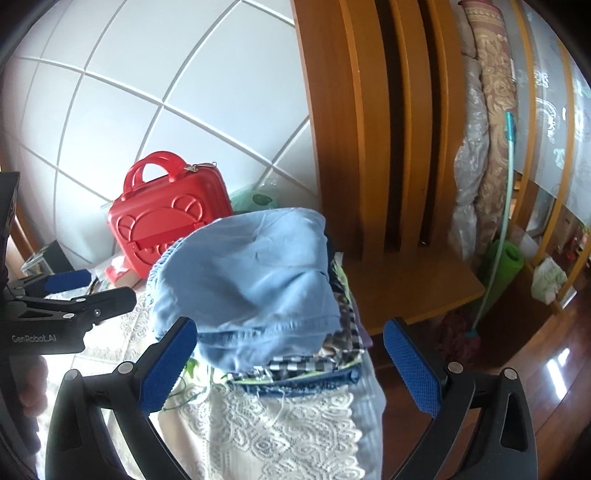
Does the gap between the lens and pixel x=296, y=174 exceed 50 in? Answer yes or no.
no
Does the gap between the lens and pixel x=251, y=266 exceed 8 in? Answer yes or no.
yes
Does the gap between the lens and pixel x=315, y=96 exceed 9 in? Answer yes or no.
yes
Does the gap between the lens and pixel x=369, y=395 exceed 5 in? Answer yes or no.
yes
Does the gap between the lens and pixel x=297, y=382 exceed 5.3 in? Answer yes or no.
yes
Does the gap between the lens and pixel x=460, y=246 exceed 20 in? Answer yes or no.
yes
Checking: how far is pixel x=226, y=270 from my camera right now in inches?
The depth is 11 in.
